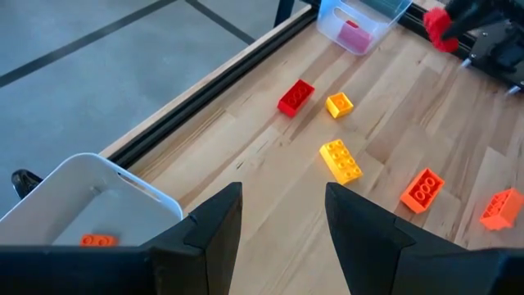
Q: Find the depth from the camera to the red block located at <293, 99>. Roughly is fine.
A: 43 cm
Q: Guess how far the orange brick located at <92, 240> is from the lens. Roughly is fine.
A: 29 cm
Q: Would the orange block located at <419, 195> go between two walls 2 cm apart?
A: no
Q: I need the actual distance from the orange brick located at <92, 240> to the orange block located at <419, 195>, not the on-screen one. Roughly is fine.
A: 43 cm
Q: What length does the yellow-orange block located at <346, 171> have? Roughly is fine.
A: 6 cm
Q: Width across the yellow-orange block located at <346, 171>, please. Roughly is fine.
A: 4 cm
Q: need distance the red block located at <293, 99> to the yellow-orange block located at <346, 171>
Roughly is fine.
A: 14 cm
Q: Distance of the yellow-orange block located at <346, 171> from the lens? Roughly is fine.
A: 38 cm
